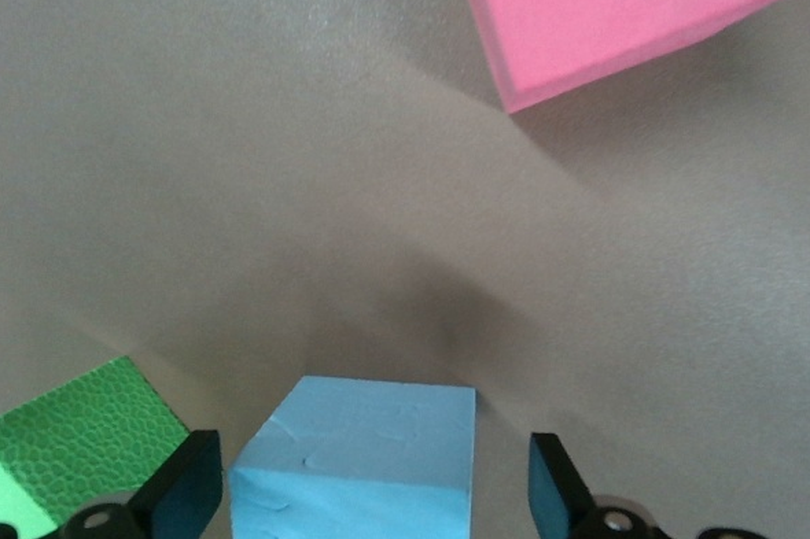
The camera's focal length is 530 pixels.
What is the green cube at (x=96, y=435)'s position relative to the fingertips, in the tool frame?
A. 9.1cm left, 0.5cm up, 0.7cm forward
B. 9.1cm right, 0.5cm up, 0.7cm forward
A. 9.1cm left, 0.5cm up, 0.7cm forward
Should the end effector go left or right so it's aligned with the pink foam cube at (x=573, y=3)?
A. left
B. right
B. right
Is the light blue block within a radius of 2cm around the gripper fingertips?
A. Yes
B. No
B. No
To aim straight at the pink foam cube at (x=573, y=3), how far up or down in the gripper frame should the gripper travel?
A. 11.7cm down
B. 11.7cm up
B. 11.7cm up
